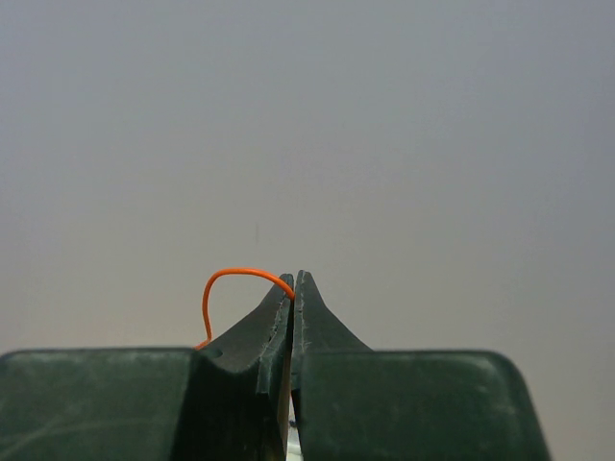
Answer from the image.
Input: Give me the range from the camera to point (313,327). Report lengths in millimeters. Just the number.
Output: 91
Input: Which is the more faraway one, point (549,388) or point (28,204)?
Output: point (28,204)
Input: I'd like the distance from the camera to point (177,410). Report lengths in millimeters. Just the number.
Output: 31
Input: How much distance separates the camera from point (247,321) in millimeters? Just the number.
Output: 94
